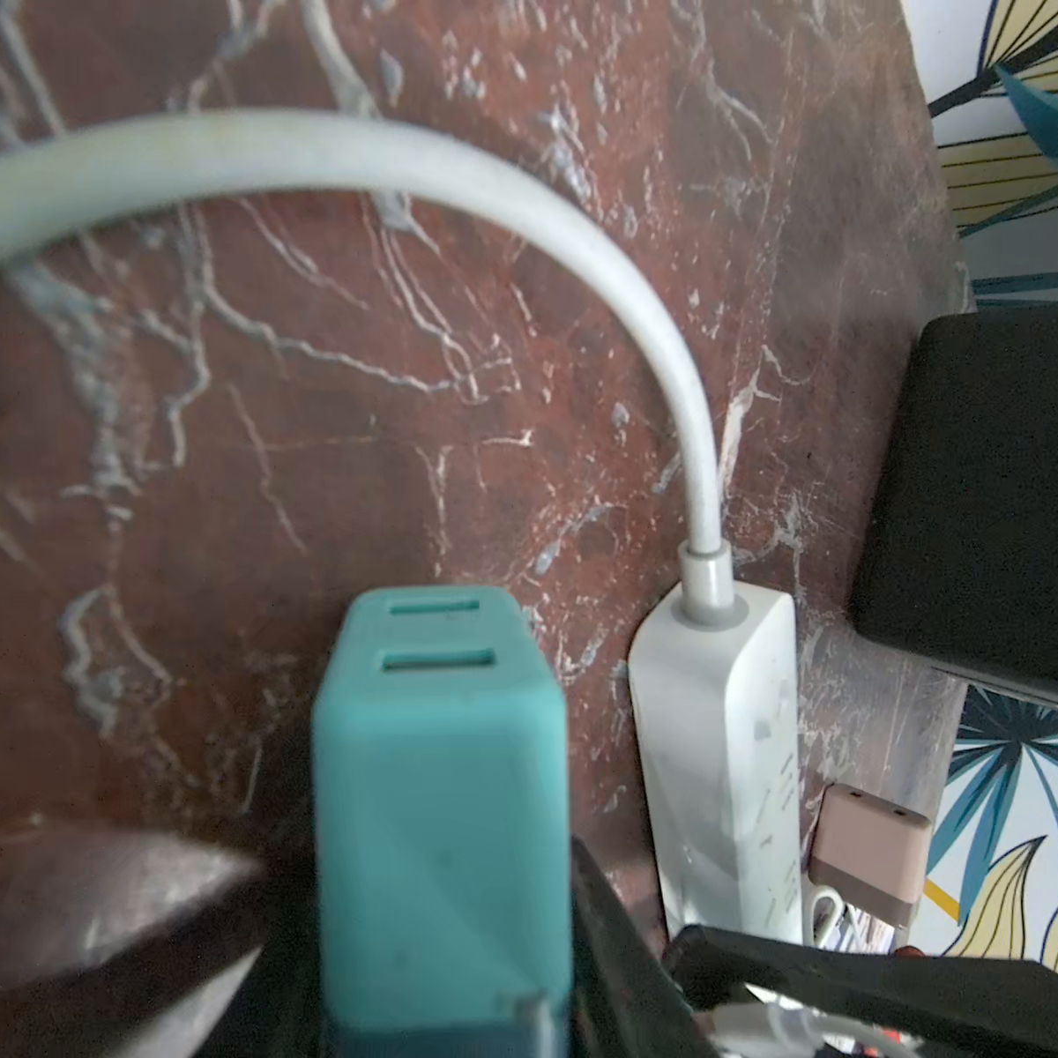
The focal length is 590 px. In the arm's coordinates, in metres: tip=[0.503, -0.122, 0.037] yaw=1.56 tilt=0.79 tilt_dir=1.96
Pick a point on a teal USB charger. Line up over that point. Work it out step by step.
Teal USB charger: pixel (442, 711)
Going straight down, the gripper lands at: (396, 819)
Gap right in the image ≈ -0.021 m (measured parallel to the ground, though from here the point appears right of the landing spot)
Gap up in the image ≈ 0.041 m
Image right, in the arm's axes = (cos(yaw), sin(yaw)) = (cos(1.56), sin(1.56)) = (0.011, 1.000)
Image up, in the arm's axes = (-sin(yaw), cos(yaw)) = (-1.000, 0.011)
Move = gap right * image right + gap up * image up = -0.021 * (0.011, 1.000) + 0.041 * (-1.000, 0.011) = (-0.041, -0.021) m
Target = tip + move = (0.503, -0.122) + (-0.041, -0.021) = (0.462, -0.143) m
Distance to move = sqrt((-0.041)^2 + (-0.021)^2) = 0.046 m
Already lined up (within 0.02 m)? 0.046 >= 0.02, so no
